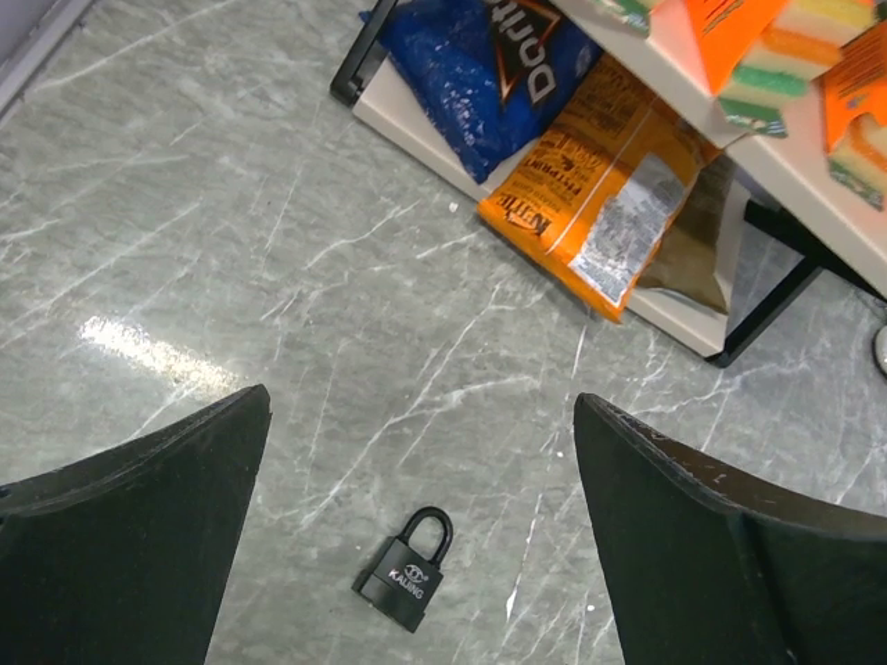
Query: Determine the physical width of the black padlock at pixel x=406, y=571.
Options: 0.013 meters | 0.033 meters | 0.020 meters | 0.053 meters
Result: 0.053 meters
Query: How long would the black padlock at pixel x=406, y=571 be if I held it up to a ruler?
Options: 0.091 meters | 0.135 meters
Result: 0.091 meters
